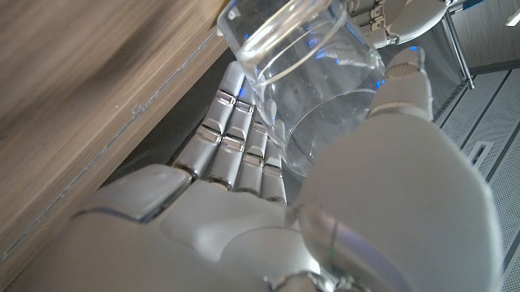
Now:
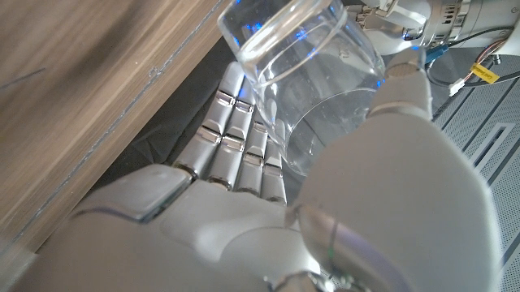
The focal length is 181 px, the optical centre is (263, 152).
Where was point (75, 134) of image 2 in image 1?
[48, 178]
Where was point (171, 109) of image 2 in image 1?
[159, 136]
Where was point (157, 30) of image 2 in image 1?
[138, 77]
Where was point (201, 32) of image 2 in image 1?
[188, 67]
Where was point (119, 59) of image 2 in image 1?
[96, 108]
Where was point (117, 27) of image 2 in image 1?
[92, 84]
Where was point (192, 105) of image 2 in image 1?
[181, 131]
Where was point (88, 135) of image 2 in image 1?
[64, 176]
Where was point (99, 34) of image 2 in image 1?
[71, 95]
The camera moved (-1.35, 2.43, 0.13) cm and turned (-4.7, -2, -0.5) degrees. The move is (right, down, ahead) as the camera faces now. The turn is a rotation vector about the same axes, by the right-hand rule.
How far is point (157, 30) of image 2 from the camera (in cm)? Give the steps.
In image 1: (138, 77)
Lens distortion: small, but non-square pixels can throw off triangulation
Depth by eye ≈ 17.1 cm
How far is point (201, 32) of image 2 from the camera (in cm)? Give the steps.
In image 1: (188, 67)
Lens distortion: small, but non-square pixels can throw off triangulation
Depth by eye ≈ 30.3 cm
